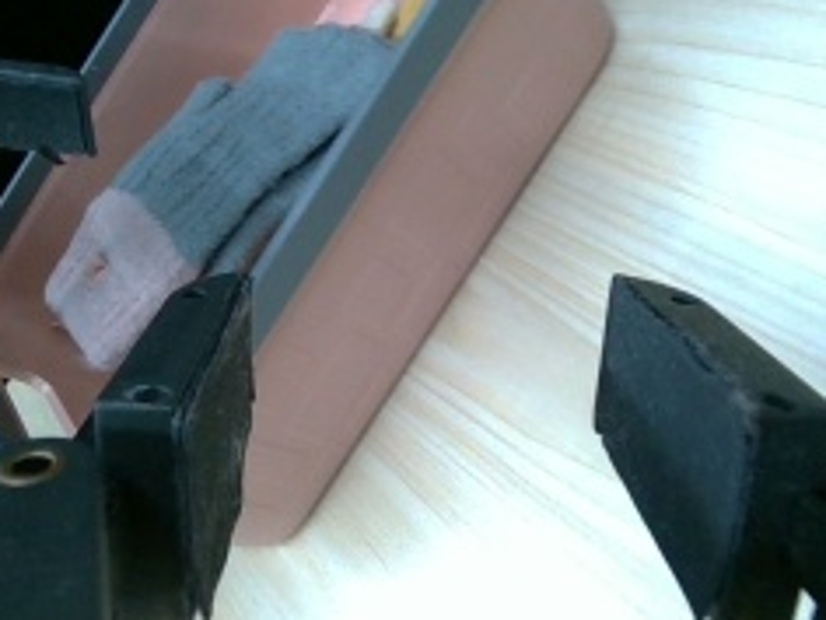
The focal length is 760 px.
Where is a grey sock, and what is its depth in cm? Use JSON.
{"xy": [267, 141], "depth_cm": 26.2}
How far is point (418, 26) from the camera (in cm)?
21.0
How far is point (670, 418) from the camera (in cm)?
8.5
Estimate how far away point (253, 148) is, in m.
0.264
